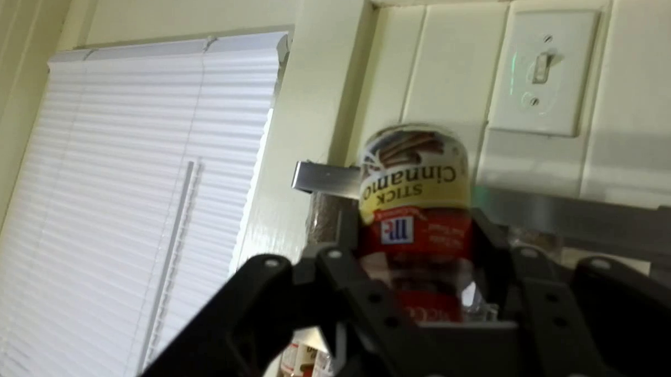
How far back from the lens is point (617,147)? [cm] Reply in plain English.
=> Point (617,147) sits 33.6 cm from the camera.
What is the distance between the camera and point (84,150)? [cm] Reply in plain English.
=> Along the camera's viewing axis, point (84,150) is 83.8 cm out.
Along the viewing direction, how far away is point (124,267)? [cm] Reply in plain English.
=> Point (124,267) is at a depth of 69.1 cm.
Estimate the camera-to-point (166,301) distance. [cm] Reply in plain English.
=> The range from the camera to point (166,301) is 62.0 cm.
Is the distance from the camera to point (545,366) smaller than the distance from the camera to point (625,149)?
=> Yes.
